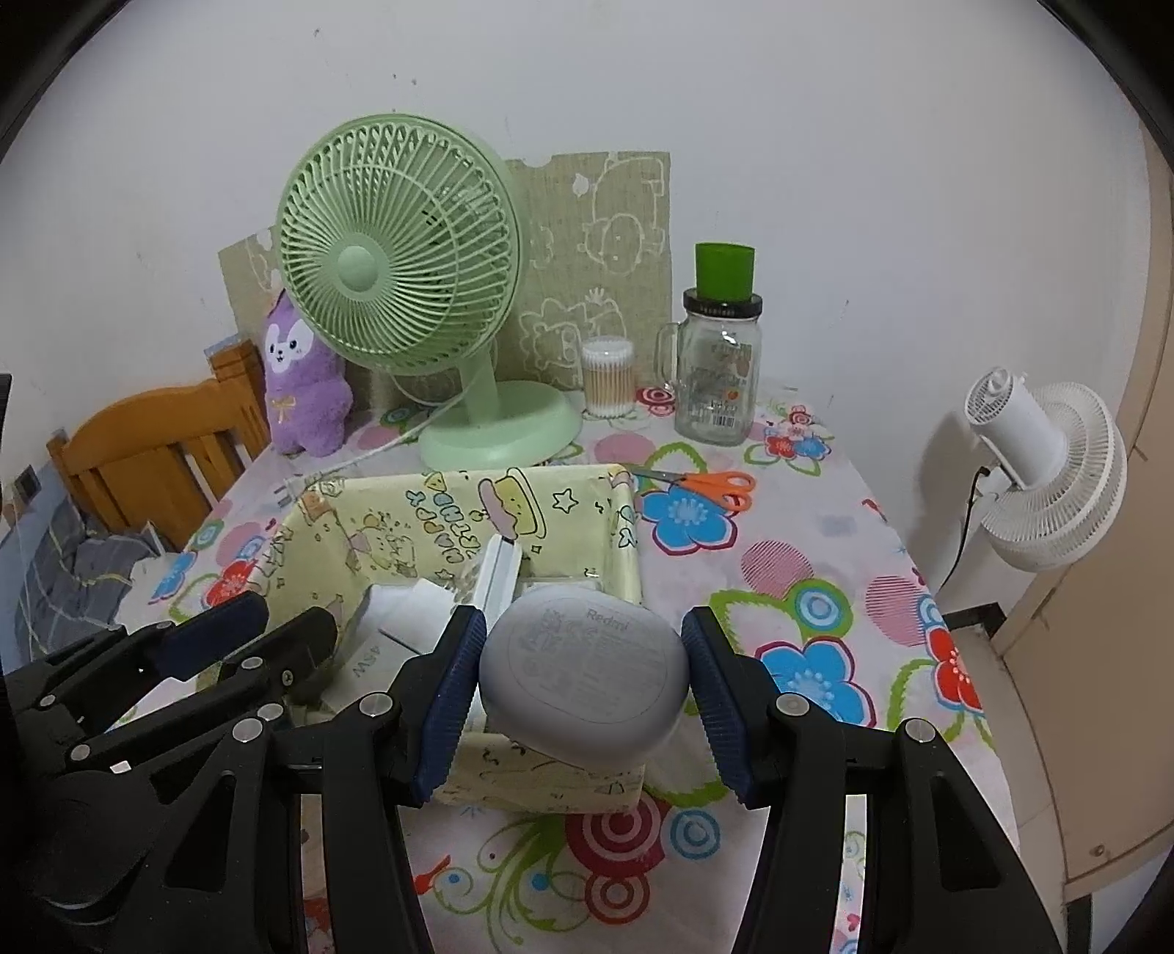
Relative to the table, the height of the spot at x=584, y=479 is 9 centimetres.
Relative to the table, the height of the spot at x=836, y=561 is 0 centimetres.
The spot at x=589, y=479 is 9 centimetres above the table.
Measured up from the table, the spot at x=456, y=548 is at 5 centimetres.
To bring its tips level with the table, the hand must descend 12 centimetres.
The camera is 23 centimetres above the table.
